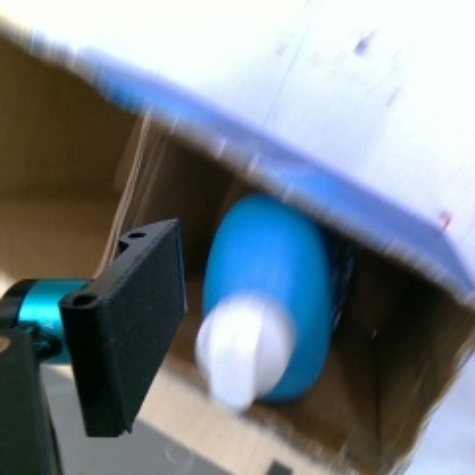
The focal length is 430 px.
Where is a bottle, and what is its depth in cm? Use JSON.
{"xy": [274, 272], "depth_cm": 15.2}
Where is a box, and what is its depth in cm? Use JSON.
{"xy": [72, 151], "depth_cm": 29.0}
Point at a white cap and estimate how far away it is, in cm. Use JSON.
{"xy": [248, 333], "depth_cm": 12.7}
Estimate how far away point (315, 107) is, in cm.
31.4
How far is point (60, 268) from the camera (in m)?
0.216
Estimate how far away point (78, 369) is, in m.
0.069
